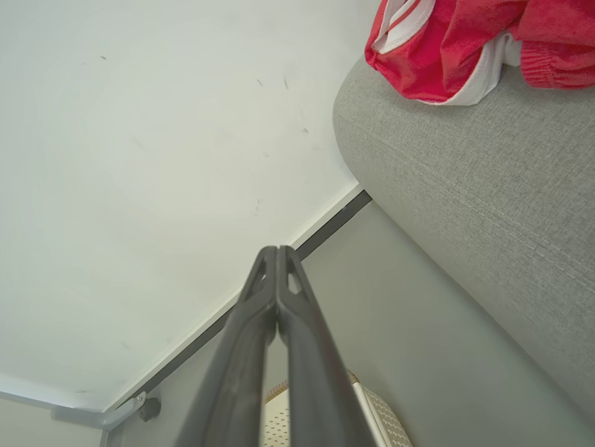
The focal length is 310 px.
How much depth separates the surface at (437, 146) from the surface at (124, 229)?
roughly 14.8 inches
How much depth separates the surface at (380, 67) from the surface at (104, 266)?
roughly 15.1 inches
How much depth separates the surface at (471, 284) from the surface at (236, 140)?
roughly 12.9 inches
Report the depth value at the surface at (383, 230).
roughly 26.5 inches
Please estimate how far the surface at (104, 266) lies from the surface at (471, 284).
roughly 28.6 inches
